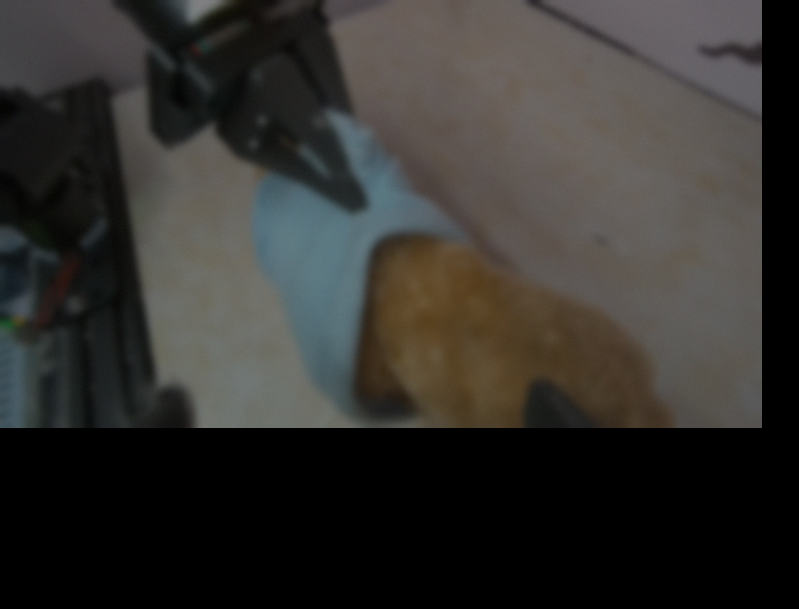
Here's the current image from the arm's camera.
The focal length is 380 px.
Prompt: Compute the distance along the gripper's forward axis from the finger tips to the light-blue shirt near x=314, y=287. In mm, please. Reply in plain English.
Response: About 84 millimetres, forward only.

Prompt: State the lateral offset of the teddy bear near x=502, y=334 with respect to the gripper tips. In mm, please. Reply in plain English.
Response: 52 millimetres right, approximately.

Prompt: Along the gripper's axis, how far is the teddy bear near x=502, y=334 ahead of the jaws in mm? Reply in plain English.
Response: I'd say 33 millimetres.

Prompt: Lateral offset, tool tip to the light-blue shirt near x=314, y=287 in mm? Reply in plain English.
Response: Estimate: 17 millimetres left.

